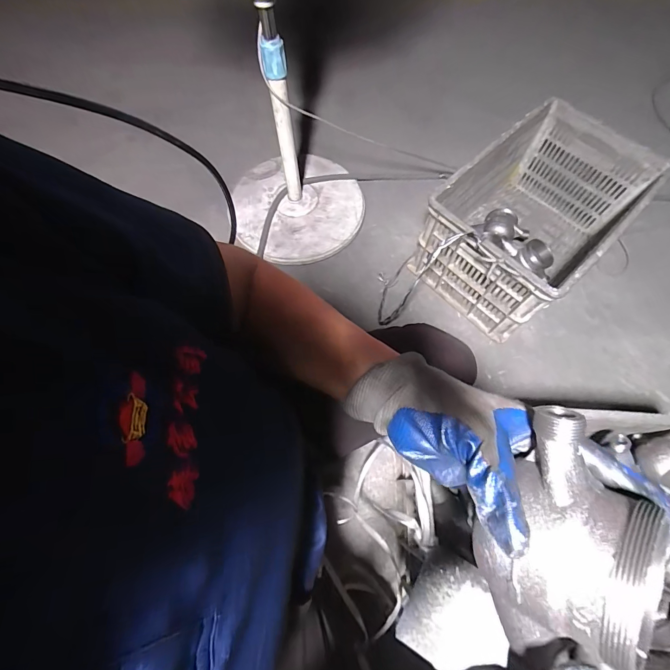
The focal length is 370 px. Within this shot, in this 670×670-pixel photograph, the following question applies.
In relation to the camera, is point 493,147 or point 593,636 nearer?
point 593,636

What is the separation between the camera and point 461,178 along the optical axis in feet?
2.509

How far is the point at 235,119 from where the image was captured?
3.715ft

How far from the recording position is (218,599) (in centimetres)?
17.7

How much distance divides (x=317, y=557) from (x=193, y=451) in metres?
0.236

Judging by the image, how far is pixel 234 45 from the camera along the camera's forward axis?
1.137 meters

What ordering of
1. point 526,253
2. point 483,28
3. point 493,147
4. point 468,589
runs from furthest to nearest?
point 483,28
point 526,253
point 493,147
point 468,589

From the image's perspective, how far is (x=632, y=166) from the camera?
2.632 feet

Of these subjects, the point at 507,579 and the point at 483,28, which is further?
the point at 483,28

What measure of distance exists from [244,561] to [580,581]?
0.525ft

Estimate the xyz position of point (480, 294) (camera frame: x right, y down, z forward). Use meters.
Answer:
(0.325, -0.093, 0.821)

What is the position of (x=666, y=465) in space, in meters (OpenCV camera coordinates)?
(0.495, 0.191, 0.566)

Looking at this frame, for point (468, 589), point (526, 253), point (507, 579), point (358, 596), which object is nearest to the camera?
point (507, 579)

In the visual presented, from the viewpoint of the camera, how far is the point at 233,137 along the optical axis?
1163 mm

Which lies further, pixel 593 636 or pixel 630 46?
pixel 630 46

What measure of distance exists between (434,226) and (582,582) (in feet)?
2.288

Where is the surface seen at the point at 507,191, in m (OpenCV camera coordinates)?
(0.494, -0.413, 1.033)

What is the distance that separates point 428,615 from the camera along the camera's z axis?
49.5 centimetres

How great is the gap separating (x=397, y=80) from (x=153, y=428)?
1397 millimetres

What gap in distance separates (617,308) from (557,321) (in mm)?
151

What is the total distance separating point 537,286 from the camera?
67.0cm

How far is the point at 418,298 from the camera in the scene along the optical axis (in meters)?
0.940

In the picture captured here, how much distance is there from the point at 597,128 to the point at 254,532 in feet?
3.408
